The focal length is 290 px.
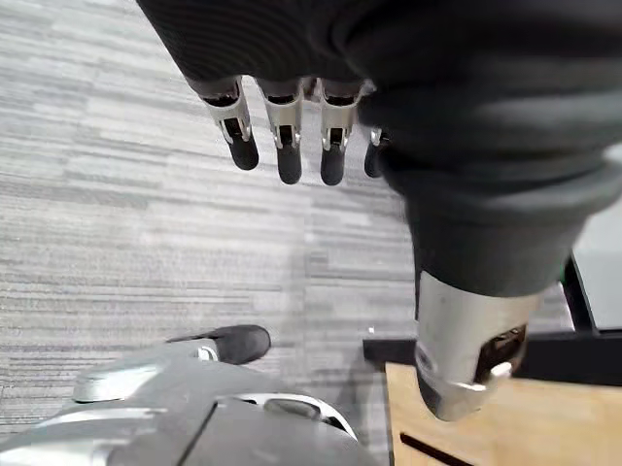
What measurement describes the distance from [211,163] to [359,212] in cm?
37.4

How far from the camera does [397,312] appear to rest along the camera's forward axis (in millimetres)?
671

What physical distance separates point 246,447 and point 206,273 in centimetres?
48.3

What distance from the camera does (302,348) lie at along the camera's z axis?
0.587 m

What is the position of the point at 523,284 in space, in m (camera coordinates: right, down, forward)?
(0.044, 0.009, 0.063)

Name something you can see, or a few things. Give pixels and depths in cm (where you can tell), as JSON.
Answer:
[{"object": "grey plank floor", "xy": [117, 194], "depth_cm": 60.4}, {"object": "stand", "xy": [504, 427]}]

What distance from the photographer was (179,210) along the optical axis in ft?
2.047

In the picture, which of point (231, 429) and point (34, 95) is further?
point (34, 95)

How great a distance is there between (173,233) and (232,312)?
0.204 m

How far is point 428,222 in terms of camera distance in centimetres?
6.4

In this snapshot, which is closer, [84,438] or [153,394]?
[84,438]

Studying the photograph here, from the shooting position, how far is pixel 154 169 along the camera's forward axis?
64.4 centimetres

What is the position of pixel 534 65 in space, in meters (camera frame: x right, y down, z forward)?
(0.031, -0.026, 0.042)

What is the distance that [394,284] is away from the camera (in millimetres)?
697

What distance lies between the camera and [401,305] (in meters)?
0.682

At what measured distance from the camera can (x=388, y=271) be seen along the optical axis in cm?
70.7

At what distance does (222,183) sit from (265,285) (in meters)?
0.259

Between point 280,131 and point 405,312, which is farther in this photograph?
point 405,312
